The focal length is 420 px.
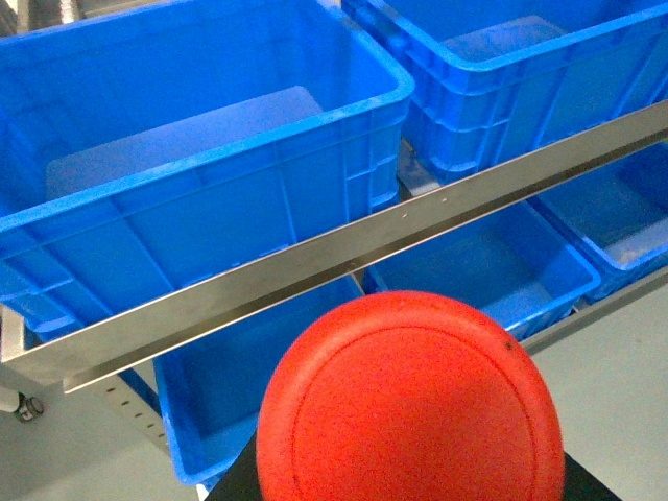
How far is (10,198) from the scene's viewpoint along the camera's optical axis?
461mm

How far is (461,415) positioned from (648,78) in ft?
2.15

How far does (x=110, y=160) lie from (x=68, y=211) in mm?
312

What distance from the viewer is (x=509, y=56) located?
1.345ft

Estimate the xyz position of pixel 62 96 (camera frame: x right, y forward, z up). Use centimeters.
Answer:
(-36.3, 53.6, 21.2)

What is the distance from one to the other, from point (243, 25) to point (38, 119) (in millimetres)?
294

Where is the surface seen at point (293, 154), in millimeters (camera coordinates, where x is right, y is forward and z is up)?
(-45, 370, 94)

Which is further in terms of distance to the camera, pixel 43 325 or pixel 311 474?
pixel 43 325

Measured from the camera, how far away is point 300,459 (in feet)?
0.25

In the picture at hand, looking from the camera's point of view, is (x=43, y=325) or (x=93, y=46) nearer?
(x=43, y=325)

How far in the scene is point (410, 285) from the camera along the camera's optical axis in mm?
1042

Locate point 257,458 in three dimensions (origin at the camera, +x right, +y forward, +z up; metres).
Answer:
(-0.017, 0.083, -0.039)

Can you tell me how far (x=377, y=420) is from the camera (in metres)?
0.08

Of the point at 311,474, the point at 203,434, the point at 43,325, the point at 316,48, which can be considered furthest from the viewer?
the point at 203,434

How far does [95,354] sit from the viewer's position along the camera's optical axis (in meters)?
0.43

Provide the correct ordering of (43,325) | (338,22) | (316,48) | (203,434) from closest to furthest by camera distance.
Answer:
1. (43,325)
2. (338,22)
3. (316,48)
4. (203,434)

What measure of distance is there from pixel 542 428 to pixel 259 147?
0.32 meters

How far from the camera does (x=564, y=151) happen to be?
1.865 feet

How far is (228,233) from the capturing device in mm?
407

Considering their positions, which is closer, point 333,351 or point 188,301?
point 333,351

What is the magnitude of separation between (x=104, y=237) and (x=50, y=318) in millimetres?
120

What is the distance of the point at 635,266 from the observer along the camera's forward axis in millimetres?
863

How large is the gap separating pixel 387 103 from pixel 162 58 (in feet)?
1.17
